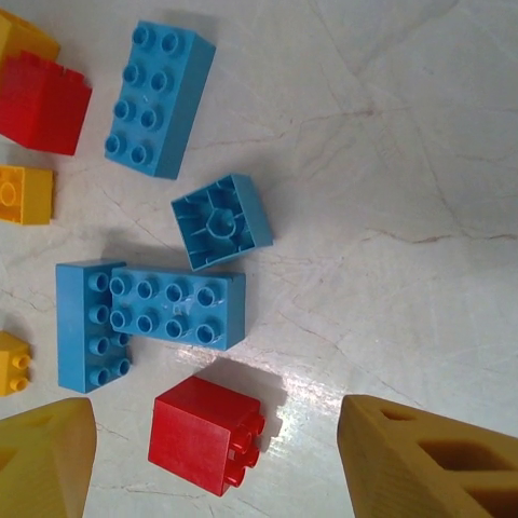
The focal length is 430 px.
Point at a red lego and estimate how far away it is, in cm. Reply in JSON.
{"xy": [207, 425], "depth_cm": 17.5}
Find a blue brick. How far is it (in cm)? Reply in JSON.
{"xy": [166, 304], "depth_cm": 19.5}
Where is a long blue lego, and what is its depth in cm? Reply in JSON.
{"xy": [166, 70], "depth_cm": 18.4}
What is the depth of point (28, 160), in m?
0.258
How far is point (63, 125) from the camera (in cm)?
22.5
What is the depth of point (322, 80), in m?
0.171
